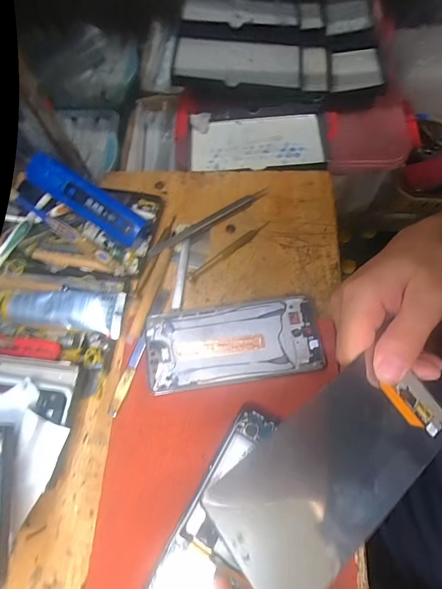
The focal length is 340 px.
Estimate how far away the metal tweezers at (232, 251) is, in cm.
36.3
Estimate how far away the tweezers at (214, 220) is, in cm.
37.3
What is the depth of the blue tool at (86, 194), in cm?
34.9
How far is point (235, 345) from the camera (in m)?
0.315
